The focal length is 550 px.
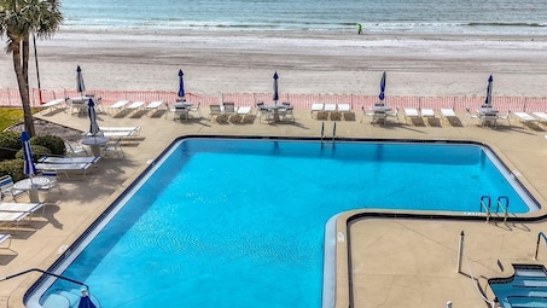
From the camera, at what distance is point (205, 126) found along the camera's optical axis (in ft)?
78.8

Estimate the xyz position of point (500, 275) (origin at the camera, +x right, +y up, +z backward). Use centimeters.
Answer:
(495, -266, -1184)

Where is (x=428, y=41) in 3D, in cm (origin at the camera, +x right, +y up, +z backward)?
(1649, 1198, -5784)

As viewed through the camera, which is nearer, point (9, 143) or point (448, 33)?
point (9, 143)

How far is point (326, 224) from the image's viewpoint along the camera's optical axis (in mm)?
14962

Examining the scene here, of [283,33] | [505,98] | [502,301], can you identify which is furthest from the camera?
[283,33]

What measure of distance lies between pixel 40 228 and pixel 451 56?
40.5m

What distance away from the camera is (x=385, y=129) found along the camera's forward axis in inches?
922

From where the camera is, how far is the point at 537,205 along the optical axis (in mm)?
15426

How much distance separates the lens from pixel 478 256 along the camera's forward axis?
12675mm

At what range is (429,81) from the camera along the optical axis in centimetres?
3589

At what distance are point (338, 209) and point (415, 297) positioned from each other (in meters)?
5.46

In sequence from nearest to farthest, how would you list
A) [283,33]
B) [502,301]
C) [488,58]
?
[502,301], [488,58], [283,33]

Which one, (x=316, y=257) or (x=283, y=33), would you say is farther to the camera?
(x=283, y=33)

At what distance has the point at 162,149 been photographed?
20.9m

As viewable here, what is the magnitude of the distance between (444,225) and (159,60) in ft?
111

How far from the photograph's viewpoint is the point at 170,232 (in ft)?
49.3

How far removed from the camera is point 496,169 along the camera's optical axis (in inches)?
754

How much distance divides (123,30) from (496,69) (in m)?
46.2

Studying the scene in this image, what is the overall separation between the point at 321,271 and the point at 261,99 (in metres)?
18.4

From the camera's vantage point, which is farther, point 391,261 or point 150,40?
point 150,40

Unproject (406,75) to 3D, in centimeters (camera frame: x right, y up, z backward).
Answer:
(930, 549, -3805)

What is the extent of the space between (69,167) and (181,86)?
9.28 meters
